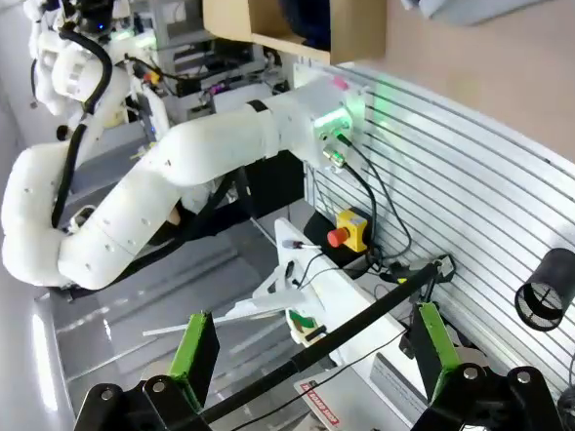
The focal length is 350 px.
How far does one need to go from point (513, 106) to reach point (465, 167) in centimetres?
13.5

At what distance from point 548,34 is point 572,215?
0.676 feet

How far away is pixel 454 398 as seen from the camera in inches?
3.41

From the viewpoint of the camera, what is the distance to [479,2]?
0.823 feet

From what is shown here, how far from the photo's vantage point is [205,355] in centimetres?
13.0

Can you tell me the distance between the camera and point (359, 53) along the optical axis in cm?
36.0

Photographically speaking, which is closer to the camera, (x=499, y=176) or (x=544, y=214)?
(x=544, y=214)

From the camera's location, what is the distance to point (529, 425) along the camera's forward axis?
6.9 cm

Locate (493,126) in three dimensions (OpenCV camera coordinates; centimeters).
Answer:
(23.9, -10.6, 35.7)

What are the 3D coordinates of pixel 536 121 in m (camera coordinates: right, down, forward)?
(0.239, -0.093, 0.275)

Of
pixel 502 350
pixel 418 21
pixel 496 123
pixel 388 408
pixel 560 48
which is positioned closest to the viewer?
pixel 560 48

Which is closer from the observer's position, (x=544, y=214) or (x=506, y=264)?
(x=544, y=214)

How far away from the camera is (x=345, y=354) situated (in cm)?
88.5

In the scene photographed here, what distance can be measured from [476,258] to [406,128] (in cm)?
21.3

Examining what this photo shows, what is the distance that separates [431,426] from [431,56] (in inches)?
14.21

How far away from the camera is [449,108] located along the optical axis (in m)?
0.393

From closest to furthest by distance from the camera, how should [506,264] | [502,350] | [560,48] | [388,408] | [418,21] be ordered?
1. [560,48]
2. [418,21]
3. [506,264]
4. [502,350]
5. [388,408]

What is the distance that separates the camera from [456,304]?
0.532 metres

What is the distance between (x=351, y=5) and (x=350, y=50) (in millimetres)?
51

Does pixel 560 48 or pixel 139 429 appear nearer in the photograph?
pixel 139 429

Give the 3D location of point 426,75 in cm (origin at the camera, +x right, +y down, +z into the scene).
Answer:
(15.2, -15.6, 35.1)

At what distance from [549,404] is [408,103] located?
0.430 meters

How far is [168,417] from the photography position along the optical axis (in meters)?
0.088
